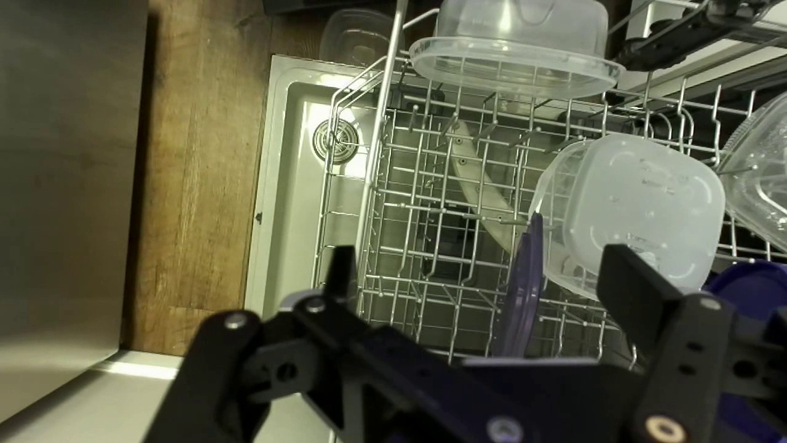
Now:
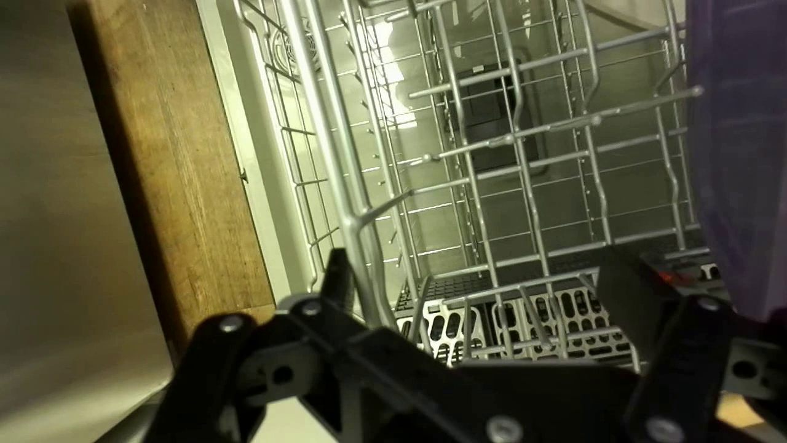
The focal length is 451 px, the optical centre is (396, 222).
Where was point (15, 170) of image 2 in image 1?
[73, 150]
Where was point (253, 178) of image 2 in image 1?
[266, 220]
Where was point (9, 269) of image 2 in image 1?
[43, 231]
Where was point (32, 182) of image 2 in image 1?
[79, 162]
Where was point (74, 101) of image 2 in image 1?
[126, 99]
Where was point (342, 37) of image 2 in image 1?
[369, 148]
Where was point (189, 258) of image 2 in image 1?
[163, 251]
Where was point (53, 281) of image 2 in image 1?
[65, 248]
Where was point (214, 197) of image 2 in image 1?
[207, 210]
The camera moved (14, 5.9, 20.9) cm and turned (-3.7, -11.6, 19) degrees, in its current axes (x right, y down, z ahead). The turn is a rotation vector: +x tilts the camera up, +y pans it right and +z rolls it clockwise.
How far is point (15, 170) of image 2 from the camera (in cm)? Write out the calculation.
Same point in image 1: (73, 150)
Lens distortion: small
With the camera's turn undone = (73, 150) rotated by (3.7, 11.6, -19) degrees = (183, 214)
Disparity in x = 183 - 15 = 168 px
Pixels from centre = 183 - 396 = -213 px
Depth = (focal length * move right - pixels from centre * move ahead) / disparity = (451 * 14 - (-213) * 20.9) / 168 = (6314 - (-4451.7)) / 168 = 10765.7 / 168 = 64.1 cm
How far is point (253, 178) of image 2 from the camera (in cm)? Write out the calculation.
Same point in image 1: (266, 220)
Lens distortion: small
With the camera's turn undone = (266, 220) rotated by (3.7, 11.6, -19) degrees = (361, 218)
Disparity in x = 361 - 253 = 108 px
Pixels from centre = 361 - 396 = -35 px
Depth = (focal length * move right - pixels from centre * move ahead) / disparity = (451 * 14 - (-35) * 20.9) / 108 = (6314 - (-731.5)) / 108 = 7045.5 / 108 = 65.2 cm
